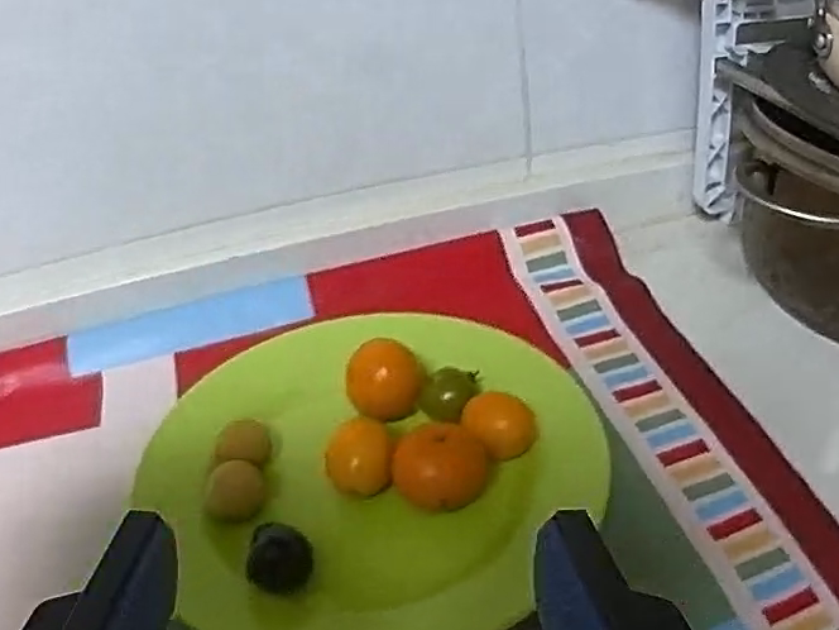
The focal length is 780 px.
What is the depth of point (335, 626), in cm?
28.8
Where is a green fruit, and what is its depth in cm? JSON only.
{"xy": [452, 391], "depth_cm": 37.1}
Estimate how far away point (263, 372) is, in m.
0.42
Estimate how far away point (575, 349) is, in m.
0.42
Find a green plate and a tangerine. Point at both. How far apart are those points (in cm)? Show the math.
Green plate: pixel (410, 591), depth ≈ 30.5 cm
Tangerine: pixel (439, 459), depth ≈ 32.6 cm
Gap in the image plane ≈ 5.3 cm
Depth gap = 32.6 - 30.5 = 2.1 cm
Straight-line distance = √(gap in the image plane² + depth gap²) = √(5.3² + 2.1²) = 5.7 cm
